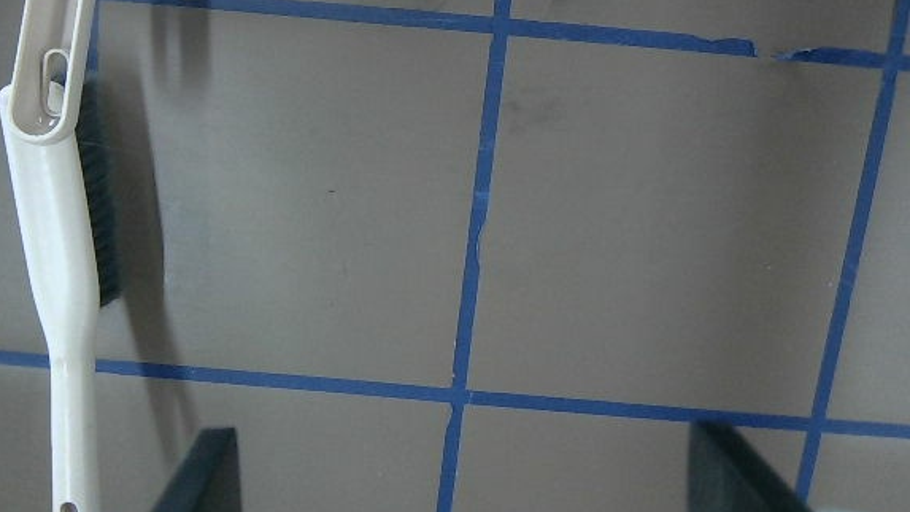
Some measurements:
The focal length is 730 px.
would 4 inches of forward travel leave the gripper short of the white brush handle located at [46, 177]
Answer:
Yep
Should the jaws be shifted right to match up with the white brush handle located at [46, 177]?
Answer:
Nope
